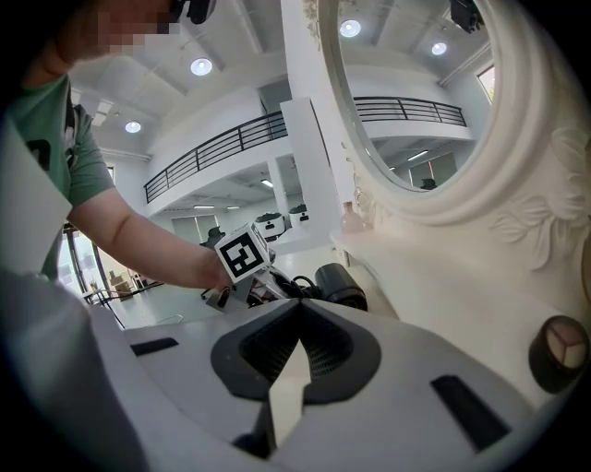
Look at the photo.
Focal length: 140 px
In camera coordinates, the surface at (211, 134) has a depth of 3.2 m.
The surface at (288, 253) appears at a camera distance of 1.1 m.
Relative to the camera, the surface at (268, 238) sits at a depth of 2.5 m.
